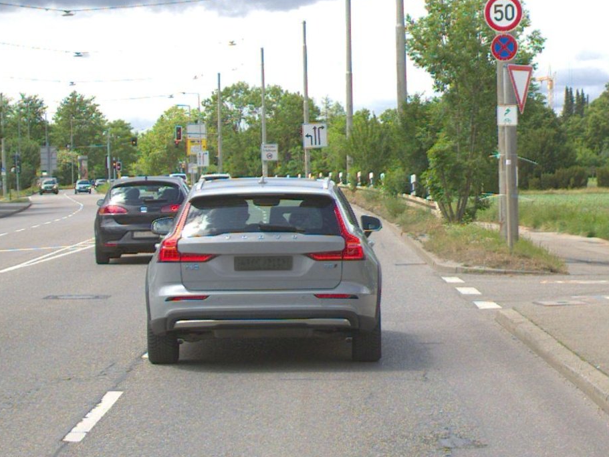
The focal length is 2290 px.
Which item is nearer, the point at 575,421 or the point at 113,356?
the point at 575,421

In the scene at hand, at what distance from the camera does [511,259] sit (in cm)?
3393

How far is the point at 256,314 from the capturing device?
16724mm

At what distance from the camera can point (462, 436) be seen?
541 inches

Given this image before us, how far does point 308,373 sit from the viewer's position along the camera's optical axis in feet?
58.9

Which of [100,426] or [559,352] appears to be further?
[559,352]

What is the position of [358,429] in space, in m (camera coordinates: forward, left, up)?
(13.94, -0.33, -1.22)

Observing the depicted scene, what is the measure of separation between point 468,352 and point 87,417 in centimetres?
575

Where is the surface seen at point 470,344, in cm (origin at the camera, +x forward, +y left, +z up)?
(2077, -151, -104)

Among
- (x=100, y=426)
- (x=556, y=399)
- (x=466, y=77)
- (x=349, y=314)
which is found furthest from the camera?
(x=466, y=77)

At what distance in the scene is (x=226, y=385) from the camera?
1701cm

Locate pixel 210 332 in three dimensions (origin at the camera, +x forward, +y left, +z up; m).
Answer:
(16.78, 0.69, -0.76)

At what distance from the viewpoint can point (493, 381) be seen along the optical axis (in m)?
17.1

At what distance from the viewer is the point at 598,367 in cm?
1690

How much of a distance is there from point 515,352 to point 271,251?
3.81 meters

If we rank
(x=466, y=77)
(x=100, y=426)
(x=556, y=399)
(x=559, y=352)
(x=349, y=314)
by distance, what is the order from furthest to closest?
(x=466, y=77) → (x=559, y=352) → (x=349, y=314) → (x=556, y=399) → (x=100, y=426)

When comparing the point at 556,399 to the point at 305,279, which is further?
the point at 305,279

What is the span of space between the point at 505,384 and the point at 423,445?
387cm

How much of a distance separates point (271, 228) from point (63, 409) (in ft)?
8.05

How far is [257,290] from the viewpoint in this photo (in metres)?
16.8

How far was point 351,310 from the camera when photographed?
16787mm

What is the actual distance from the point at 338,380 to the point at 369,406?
213 cm

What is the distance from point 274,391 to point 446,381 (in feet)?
4.92
